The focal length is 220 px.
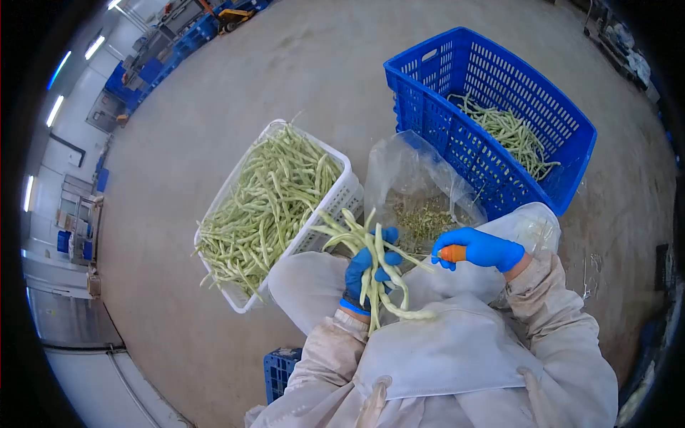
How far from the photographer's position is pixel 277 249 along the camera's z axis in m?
0.632

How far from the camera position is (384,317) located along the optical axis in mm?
400

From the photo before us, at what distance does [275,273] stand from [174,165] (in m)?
1.731

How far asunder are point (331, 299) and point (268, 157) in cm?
50.4

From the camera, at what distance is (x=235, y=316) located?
3.265 feet

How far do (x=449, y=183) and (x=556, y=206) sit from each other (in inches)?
15.64

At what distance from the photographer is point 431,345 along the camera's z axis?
0.222m

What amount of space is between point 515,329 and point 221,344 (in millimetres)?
1409

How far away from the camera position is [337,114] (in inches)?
46.33

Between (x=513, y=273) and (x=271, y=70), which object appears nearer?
(x=513, y=273)

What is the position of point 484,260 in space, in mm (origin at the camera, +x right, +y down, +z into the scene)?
(199, 54, 300)

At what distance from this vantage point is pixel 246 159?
2.339 feet

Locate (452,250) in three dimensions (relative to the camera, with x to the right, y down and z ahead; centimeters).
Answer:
(15.4, 4.0, 33.0)

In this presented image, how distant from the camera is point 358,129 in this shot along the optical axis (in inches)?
44.25

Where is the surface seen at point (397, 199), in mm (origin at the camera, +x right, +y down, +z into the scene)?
(165, -109, 891)

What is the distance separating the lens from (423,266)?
13.53 inches

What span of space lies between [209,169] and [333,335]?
1.652 metres

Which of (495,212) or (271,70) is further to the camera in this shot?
(271,70)

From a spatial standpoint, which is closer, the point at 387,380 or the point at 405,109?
the point at 387,380

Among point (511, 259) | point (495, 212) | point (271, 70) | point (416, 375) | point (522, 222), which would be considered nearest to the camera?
point (416, 375)

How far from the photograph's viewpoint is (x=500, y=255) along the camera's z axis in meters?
0.293

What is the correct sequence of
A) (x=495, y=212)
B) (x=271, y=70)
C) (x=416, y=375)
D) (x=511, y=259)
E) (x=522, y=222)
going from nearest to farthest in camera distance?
1. (x=416, y=375)
2. (x=511, y=259)
3. (x=522, y=222)
4. (x=495, y=212)
5. (x=271, y=70)

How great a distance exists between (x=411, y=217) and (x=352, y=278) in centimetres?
54.9
